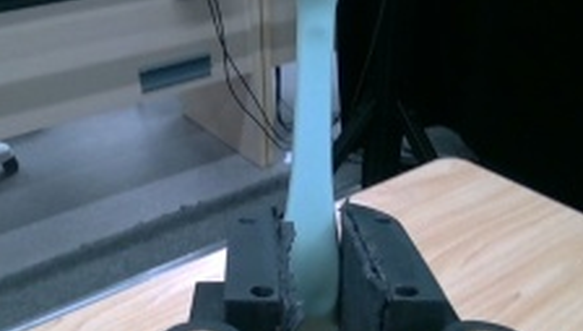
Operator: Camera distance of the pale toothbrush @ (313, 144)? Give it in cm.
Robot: 10.4 cm
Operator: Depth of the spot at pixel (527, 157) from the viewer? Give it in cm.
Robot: 147.6 cm
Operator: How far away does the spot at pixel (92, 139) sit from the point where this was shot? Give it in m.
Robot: 2.138 m
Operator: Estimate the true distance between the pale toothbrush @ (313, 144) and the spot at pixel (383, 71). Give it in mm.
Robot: 1448 mm
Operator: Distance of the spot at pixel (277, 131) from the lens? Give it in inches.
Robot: 71.4 in
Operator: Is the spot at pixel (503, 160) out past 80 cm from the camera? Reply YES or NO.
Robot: YES
